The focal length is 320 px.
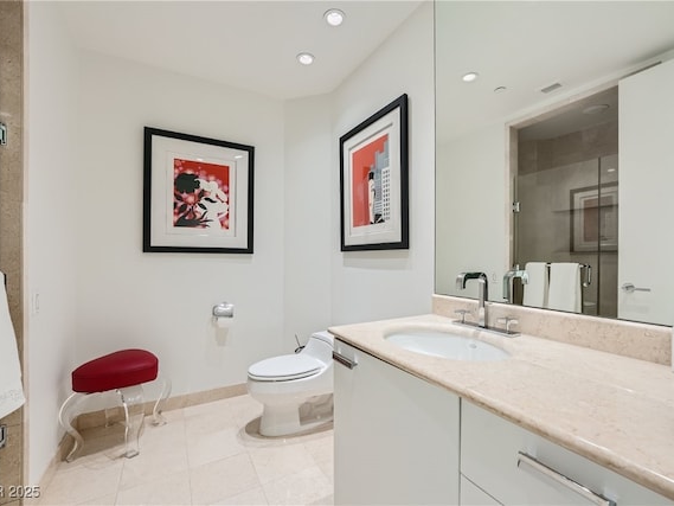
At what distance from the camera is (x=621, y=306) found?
96cm

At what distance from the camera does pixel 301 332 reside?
267cm

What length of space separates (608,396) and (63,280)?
8.08 feet

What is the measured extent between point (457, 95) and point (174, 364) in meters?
2.53

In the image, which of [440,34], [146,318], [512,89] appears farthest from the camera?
[146,318]

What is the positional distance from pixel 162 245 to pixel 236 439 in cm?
139

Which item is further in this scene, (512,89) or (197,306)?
(197,306)

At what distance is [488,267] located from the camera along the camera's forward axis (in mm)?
1428

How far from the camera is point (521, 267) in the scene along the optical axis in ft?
4.24

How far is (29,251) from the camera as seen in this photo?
1.48m

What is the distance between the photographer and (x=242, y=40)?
1996mm

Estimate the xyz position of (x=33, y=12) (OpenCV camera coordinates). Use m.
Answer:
(-1.39, -1.11, 1.53)

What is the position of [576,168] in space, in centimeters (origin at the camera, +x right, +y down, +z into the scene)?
(86, -30, 109)

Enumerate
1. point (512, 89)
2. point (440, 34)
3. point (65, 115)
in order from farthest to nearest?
point (65, 115) > point (440, 34) > point (512, 89)

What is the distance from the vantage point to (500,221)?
1398 millimetres

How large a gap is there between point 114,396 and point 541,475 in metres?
2.58

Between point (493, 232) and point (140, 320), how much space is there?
2.32m

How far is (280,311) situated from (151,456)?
4.10 ft

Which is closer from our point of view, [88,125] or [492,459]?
[492,459]

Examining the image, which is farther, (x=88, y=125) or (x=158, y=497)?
(x=88, y=125)

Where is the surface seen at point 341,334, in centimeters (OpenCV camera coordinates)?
(2, 32, 124)

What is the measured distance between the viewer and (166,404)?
2356mm

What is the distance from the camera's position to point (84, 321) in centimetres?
213
